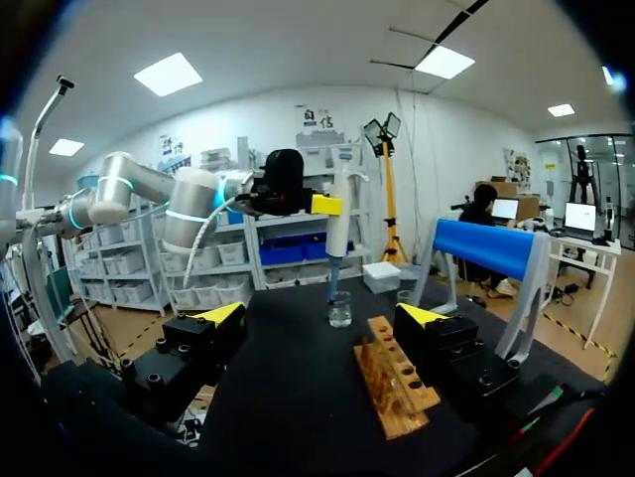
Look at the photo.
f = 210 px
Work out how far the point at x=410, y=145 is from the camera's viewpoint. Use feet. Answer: 8.2 feet
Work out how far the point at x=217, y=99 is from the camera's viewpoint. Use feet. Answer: 7.0 feet
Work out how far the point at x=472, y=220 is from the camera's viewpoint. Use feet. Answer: 4.5 feet
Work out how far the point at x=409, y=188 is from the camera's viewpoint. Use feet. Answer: 8.4 feet
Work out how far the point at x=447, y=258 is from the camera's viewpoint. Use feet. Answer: 1.5 feet
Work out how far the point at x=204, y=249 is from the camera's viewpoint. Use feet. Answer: 6.2 feet
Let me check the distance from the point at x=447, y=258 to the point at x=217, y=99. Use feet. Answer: 9.9 feet
